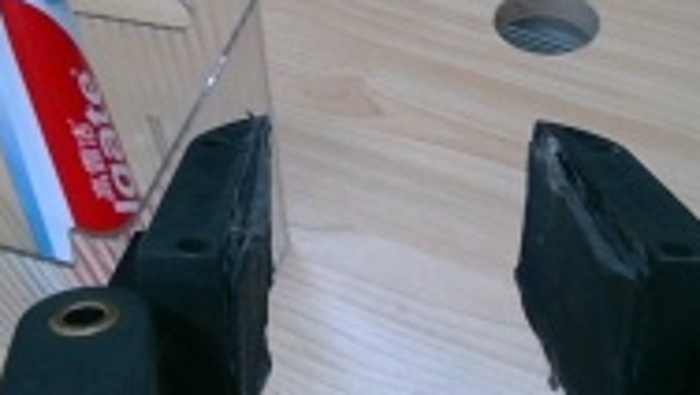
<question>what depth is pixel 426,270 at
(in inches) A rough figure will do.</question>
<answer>~12 in</answer>
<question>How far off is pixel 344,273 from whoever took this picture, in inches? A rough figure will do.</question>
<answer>~12 in</answer>
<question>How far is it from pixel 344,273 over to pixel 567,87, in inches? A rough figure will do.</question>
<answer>~5 in</answer>
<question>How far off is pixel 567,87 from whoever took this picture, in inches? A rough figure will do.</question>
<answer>~14 in</answer>
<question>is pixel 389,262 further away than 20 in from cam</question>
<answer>Nope</answer>
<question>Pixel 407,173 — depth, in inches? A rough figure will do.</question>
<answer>~13 in</answer>
